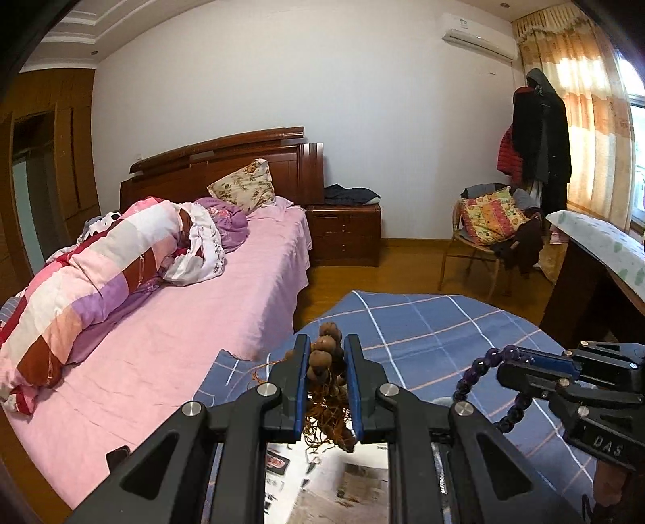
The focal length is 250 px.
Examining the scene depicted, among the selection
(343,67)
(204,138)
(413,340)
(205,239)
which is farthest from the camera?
(204,138)

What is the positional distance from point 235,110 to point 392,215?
5.402 ft

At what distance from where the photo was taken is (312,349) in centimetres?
11.0

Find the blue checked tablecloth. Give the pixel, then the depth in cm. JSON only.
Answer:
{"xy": [423, 322], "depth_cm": 41.1}

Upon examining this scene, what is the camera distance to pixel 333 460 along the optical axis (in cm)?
21.5

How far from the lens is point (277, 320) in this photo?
848 mm

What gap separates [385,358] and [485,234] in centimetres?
129.9

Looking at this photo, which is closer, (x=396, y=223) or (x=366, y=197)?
(x=366, y=197)

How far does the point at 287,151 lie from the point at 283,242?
35.58 inches

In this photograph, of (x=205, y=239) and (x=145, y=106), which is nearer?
(x=205, y=239)

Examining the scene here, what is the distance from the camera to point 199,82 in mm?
1462

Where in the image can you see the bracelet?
[487, 363]

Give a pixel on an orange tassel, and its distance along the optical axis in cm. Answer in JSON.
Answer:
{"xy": [324, 358], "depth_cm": 10.1}

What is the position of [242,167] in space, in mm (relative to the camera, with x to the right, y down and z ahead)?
(-616, -835, 1663)

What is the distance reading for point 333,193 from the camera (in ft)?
6.05

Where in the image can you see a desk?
(597,258)

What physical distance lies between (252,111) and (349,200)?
112.5 centimetres

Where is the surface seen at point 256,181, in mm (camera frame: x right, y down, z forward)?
(-473, -676, 1594)

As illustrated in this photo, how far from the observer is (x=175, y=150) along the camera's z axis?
1.68 meters

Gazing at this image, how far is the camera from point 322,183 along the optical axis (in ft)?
5.63

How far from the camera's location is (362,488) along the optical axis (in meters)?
0.18
